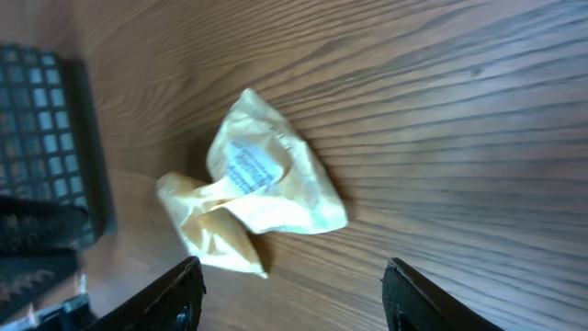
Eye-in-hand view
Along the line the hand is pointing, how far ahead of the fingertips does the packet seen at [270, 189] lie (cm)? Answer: 11.3 cm.
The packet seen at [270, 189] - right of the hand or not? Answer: No.
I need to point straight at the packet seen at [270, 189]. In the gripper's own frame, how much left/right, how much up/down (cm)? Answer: Left: 1.5 cm, then down: 3.3 cm.
